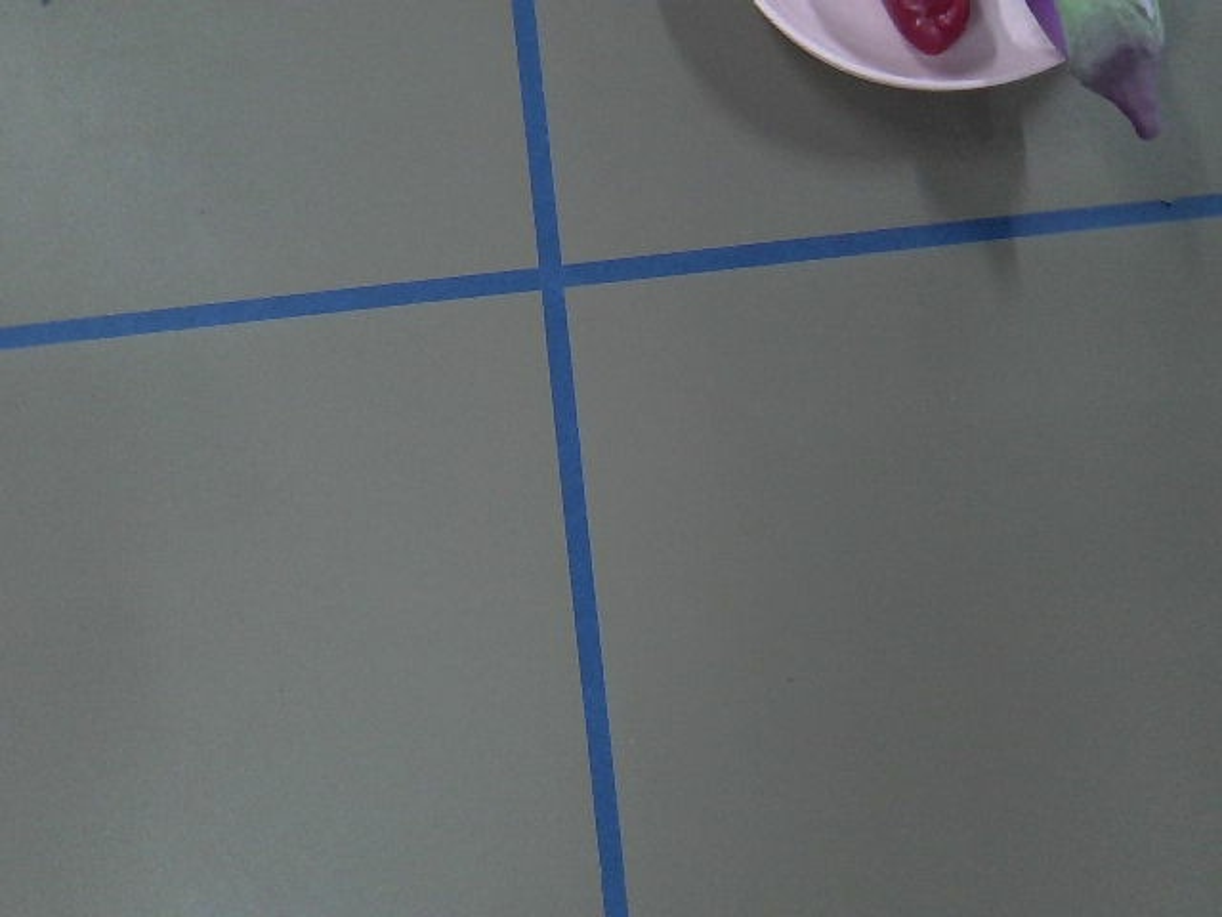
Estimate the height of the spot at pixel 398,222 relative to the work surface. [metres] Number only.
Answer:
0.000
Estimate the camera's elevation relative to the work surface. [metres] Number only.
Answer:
0.384
